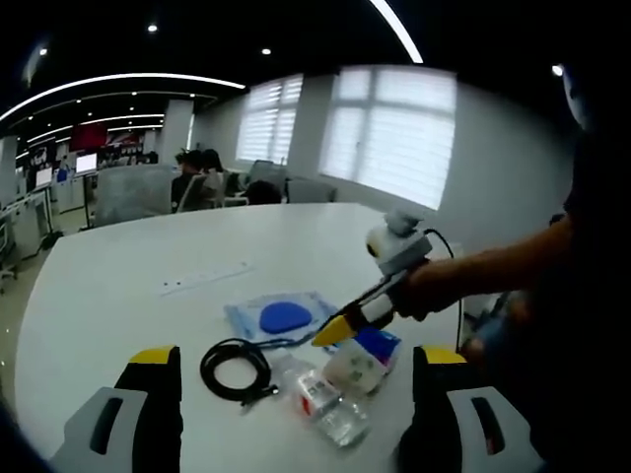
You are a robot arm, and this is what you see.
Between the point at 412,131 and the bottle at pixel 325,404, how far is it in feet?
7.8
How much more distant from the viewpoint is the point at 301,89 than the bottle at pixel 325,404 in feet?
7.5
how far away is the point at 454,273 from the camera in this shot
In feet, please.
0.7
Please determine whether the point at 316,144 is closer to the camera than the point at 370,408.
No
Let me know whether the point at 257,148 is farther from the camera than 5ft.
Yes
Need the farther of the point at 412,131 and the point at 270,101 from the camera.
point at 270,101
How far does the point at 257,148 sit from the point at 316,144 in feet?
4.7
